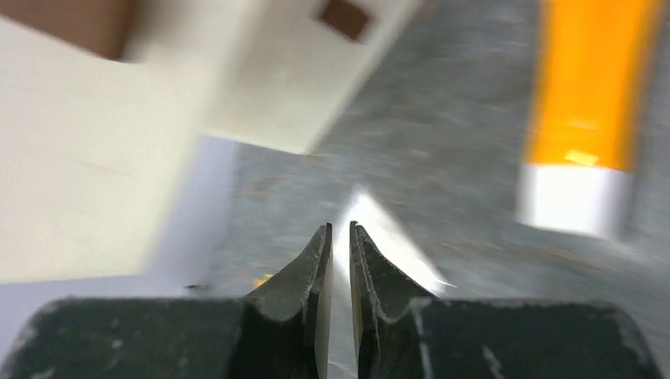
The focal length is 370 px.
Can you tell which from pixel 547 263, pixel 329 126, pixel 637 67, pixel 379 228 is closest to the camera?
pixel 637 67

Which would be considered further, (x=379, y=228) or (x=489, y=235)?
(x=379, y=228)

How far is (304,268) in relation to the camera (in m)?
0.098

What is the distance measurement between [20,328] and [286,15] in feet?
1.555

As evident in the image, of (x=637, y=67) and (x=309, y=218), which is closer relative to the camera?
(x=637, y=67)

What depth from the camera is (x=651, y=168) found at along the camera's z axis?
5.64 inches

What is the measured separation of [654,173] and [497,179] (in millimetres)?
65

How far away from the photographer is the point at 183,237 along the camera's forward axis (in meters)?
0.532

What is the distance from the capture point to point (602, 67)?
0.477 feet

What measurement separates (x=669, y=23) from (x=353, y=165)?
0.632ft

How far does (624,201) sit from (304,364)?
152 millimetres

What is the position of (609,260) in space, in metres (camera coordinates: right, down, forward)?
(0.114, 0.030, 0.150)

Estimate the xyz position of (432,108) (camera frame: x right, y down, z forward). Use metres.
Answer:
(0.062, -0.052, 0.234)

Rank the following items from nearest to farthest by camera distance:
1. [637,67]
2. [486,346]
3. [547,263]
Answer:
[486,346] < [637,67] < [547,263]

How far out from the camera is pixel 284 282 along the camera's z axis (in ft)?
0.290

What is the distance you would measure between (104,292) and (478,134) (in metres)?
0.498

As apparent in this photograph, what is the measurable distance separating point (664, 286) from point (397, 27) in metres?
0.219

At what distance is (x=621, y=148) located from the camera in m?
0.143

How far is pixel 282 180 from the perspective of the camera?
37.1cm

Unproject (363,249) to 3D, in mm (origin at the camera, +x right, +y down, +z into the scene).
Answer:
(9, 18, 112)

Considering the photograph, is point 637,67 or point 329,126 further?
point 329,126

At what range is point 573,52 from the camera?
0.155 meters

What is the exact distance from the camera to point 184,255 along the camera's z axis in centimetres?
53.8
